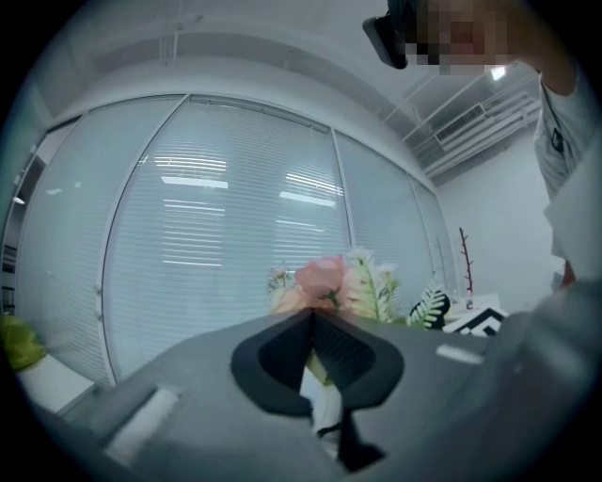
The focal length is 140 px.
What is the depth separation between point column 195, row 259 and point column 254, row 130, the farther of the two in centimeters? A rough figure will do. Leave out the unit. Answer: 26
what depth is point column 300, row 122 at
Measure in centimeters. A rough figure will do. Leave out the unit. Answer: 91
From the camera, how far is point column 417, row 182 in centimeters? A rough figure will do. Leave out the unit. Answer: 159
quick q: point column 265, row 204 under 110 centimeters from the cam? True or false? Answer: True.
